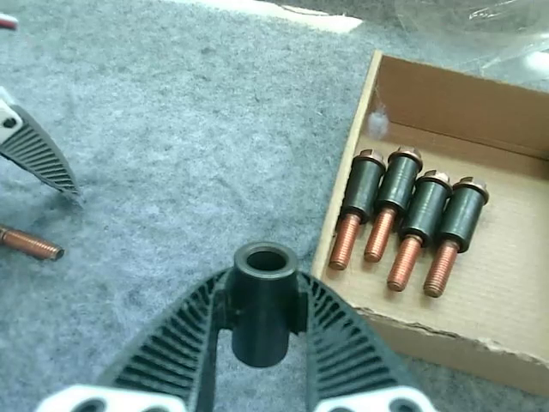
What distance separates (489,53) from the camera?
0.308m

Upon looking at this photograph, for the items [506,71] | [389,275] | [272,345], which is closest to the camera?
[272,345]

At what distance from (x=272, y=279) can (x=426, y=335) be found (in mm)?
75

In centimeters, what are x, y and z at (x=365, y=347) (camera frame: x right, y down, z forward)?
(1.8, 3.2, 8.8)

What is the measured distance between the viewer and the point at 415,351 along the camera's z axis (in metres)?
0.171

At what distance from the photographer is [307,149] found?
24.8cm

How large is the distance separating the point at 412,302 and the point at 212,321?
0.131m

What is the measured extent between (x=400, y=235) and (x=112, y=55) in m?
0.240

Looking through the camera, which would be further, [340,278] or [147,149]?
[147,149]

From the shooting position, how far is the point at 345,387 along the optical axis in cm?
7.9

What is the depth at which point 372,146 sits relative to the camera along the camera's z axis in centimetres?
25.2

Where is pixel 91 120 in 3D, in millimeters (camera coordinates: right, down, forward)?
(-124, -55, 250)

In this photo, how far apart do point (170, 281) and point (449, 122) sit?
0.196 m

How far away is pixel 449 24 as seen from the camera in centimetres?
33.2

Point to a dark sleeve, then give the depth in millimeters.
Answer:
(260,330), 112 millimeters

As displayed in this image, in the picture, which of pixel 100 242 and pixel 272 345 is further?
pixel 100 242

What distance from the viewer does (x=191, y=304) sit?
10.2 cm

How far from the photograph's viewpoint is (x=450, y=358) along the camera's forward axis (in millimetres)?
166
